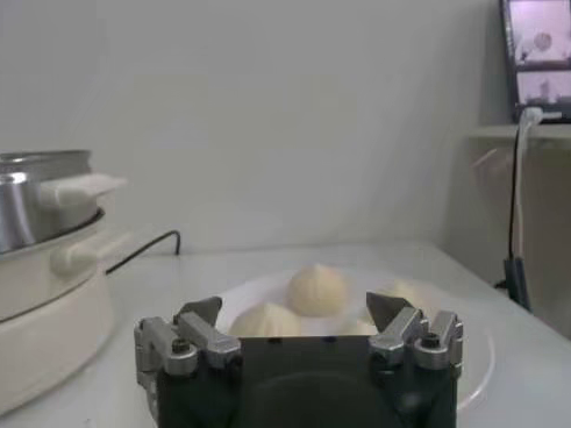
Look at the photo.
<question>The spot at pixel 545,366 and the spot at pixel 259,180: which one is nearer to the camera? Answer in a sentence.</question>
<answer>Out of the spot at pixel 545,366 and the spot at pixel 259,180, closest to the camera is the spot at pixel 545,366.</answer>
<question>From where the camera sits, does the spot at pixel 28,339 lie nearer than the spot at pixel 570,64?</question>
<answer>Yep</answer>
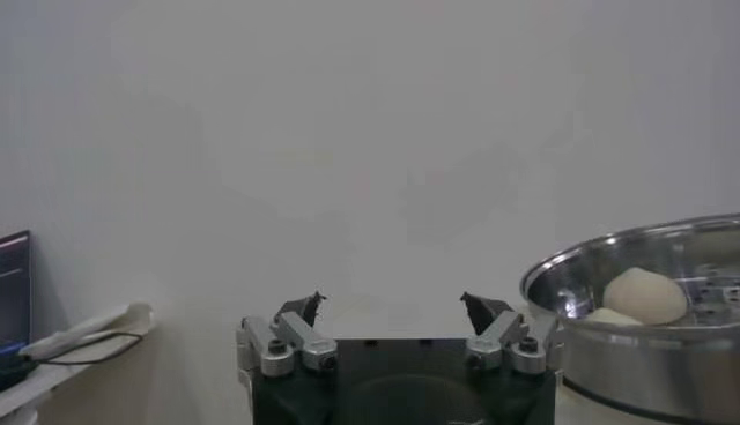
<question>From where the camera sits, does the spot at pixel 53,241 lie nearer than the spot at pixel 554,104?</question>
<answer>Nope</answer>
